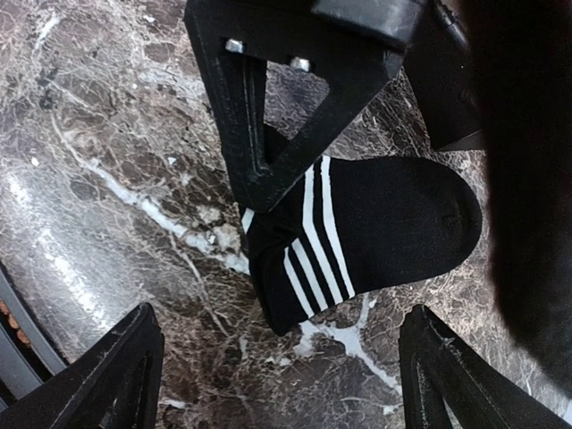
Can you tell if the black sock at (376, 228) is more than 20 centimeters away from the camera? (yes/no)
no

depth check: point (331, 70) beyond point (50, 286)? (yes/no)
no

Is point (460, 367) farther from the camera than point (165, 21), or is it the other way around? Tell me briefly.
Point (165, 21), I'd say.

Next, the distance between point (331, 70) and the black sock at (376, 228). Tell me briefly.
Around 11.2 centimeters.

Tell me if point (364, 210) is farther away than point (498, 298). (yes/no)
no

